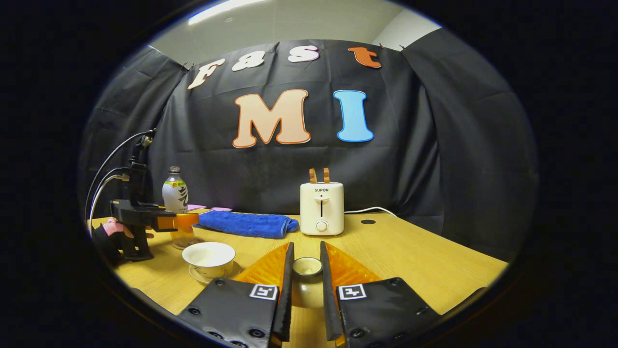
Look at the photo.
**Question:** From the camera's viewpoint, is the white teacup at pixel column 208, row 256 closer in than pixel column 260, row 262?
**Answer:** no

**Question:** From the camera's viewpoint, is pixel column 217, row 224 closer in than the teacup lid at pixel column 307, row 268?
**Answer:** no

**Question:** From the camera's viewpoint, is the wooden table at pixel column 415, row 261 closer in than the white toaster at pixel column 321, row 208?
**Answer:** yes

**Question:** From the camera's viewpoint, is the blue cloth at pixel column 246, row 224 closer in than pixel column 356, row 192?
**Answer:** yes

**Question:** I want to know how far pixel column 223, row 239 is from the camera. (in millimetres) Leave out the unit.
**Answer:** 364

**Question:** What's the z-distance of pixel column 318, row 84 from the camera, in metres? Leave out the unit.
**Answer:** 0.681

